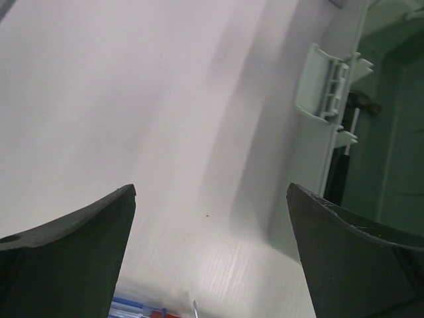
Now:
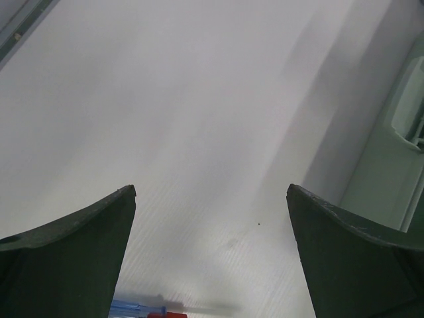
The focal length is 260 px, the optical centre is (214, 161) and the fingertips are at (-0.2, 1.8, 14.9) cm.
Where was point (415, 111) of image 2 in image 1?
[319, 90]
